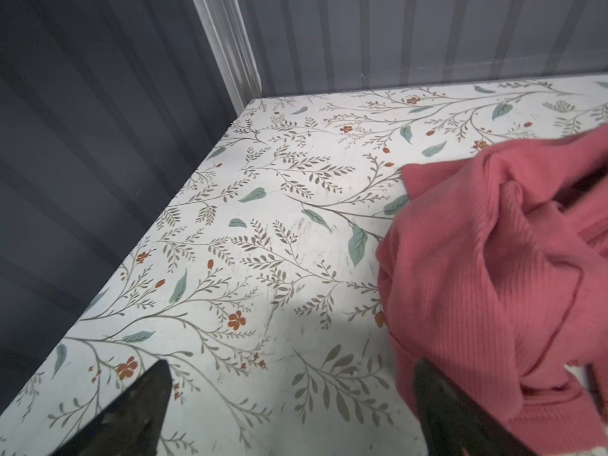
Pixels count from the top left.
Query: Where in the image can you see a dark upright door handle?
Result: can't see any dark upright door handle
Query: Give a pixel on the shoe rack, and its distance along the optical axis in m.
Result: not found
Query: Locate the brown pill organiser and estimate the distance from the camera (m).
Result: not in view
